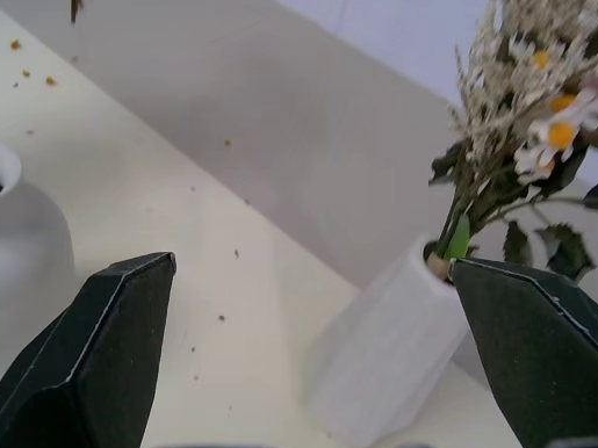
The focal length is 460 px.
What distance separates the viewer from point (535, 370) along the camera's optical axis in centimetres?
7.7

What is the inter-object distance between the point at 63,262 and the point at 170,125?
27.4 centimetres

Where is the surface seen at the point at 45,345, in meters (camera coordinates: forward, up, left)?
(0.062, -0.017, 0.035)

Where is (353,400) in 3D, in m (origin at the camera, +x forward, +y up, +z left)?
(0.269, -0.103, -0.032)

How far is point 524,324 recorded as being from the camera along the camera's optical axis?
0.264 feet

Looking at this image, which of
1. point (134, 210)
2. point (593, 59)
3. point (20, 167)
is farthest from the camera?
point (134, 210)

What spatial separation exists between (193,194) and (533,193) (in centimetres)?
29.2

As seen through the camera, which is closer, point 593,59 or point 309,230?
point 593,59

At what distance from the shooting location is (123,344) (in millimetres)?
71

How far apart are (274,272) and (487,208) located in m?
0.21

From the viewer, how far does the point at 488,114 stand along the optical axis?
0.18 meters

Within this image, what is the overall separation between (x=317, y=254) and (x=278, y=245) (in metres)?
0.04

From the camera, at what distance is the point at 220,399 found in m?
0.29

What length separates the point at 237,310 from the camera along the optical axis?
0.34m

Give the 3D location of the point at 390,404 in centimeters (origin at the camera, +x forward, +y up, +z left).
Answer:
(26.2, -10.2, -5.2)

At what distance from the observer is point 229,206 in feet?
1.35

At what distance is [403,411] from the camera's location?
0.885 ft

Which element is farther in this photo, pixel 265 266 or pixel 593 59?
pixel 265 266

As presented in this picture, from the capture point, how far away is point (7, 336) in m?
0.22

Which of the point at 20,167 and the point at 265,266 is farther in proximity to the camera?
the point at 265,266

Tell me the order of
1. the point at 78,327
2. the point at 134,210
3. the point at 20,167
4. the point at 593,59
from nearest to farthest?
the point at 78,327 < the point at 593,59 < the point at 20,167 < the point at 134,210

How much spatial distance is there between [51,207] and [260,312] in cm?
17.4

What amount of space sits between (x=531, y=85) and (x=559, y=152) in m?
0.03
